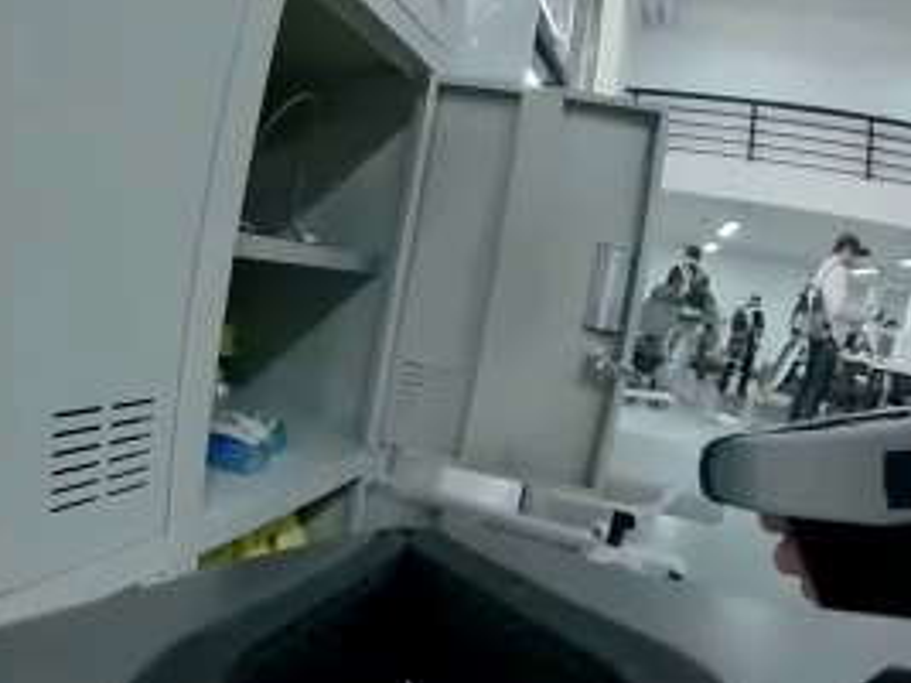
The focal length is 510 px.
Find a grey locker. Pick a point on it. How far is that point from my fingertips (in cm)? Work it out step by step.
Where the fingertips would meet: at (433, 527), depth: about 11.0 cm
Grey locker: at (537, 186), depth: about 52.9 cm
Ahead = object depth - fingertip depth = 52.9 - 11.0 = 41.9 cm
Right of the fingertips: about 14.0 cm
Down from the fingertips: about -16.4 cm
Total distance = sqrt(ahead^2 + right^2 + down^2) = sqrt(41.9^2 + 14.0^2 + (-16.4)^2) = 47.1 cm
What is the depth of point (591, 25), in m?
5.756
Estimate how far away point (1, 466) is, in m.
0.212
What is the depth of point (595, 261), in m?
0.517
